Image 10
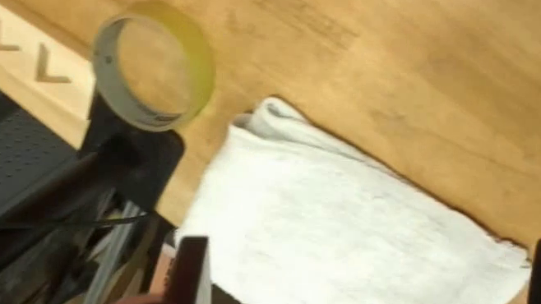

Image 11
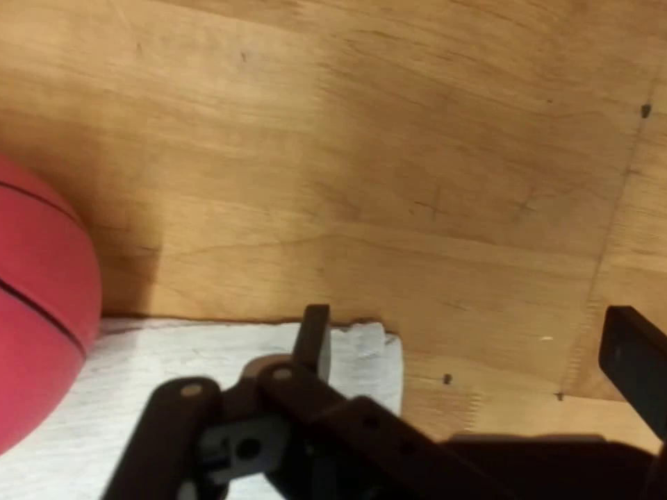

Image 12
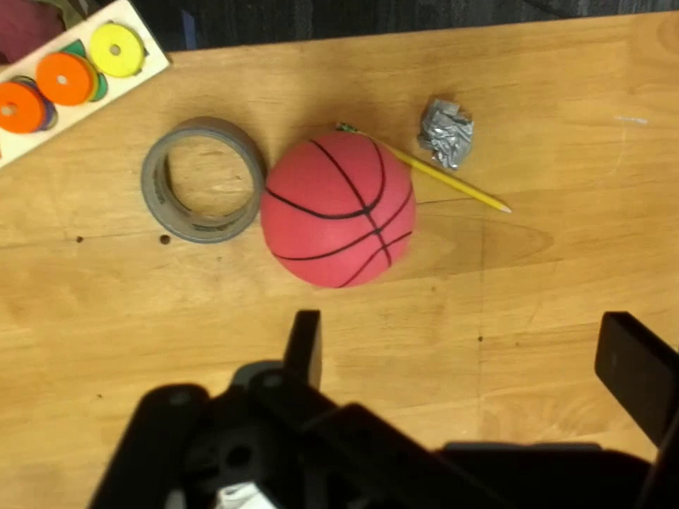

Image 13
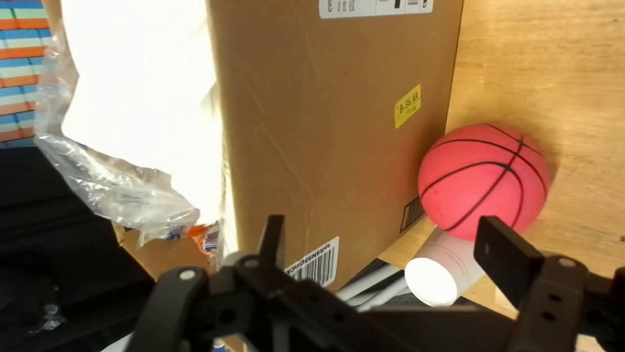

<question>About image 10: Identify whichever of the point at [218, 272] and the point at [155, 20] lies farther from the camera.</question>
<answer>the point at [218, 272]</answer>
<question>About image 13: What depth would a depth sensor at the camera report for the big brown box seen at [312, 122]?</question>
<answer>~25.7 centimeters</answer>
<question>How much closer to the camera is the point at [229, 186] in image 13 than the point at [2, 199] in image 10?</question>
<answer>86.3 centimeters</answer>
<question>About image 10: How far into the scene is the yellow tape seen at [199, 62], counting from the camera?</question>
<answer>~38.6 centimeters</answer>
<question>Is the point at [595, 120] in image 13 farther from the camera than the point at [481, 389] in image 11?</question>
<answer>yes</answer>
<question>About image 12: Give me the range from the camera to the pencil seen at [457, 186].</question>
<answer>~46.0 centimeters</answer>
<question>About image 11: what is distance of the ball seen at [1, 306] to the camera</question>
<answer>~15.9 centimeters</answer>
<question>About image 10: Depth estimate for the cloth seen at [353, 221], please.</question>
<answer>~39.6 centimeters</answer>
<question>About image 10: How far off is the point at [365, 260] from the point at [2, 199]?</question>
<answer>~87.4 centimeters</answer>
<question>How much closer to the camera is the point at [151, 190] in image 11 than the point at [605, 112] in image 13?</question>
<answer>9.4 centimeters</answer>
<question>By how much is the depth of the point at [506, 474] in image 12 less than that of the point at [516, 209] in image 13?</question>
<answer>24.3 centimeters</answer>
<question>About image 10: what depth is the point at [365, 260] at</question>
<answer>~40.7 centimeters</answer>
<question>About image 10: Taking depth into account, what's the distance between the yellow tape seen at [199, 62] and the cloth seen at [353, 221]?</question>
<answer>~14.4 centimeters</answer>
